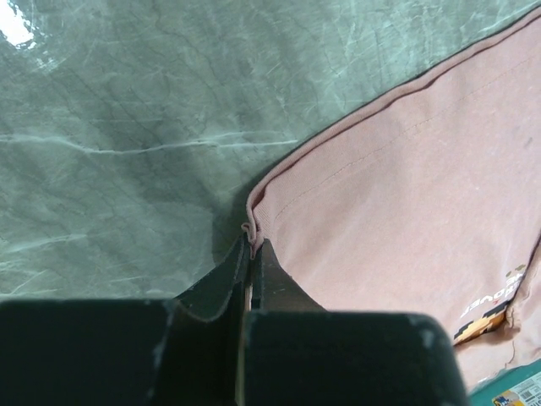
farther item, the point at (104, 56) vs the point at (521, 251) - the point at (521, 251)
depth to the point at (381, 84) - 150 millimetres
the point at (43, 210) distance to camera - 124 millimetres
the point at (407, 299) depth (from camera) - 277 millimetres
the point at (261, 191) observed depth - 157 millimetres
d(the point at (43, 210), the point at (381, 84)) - 150 millimetres
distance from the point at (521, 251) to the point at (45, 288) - 383 millimetres
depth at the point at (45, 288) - 144 millimetres
